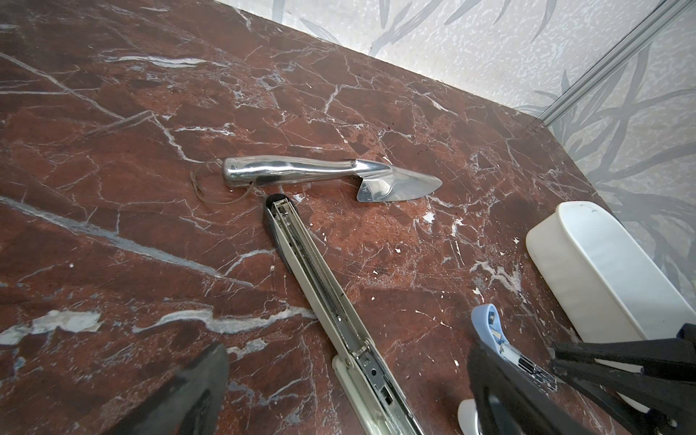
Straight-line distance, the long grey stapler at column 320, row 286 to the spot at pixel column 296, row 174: 11.0 centimeters.
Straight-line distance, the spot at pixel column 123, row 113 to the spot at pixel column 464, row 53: 65.8 centimeters.
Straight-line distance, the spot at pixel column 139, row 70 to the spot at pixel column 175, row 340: 27.9 centimeters.
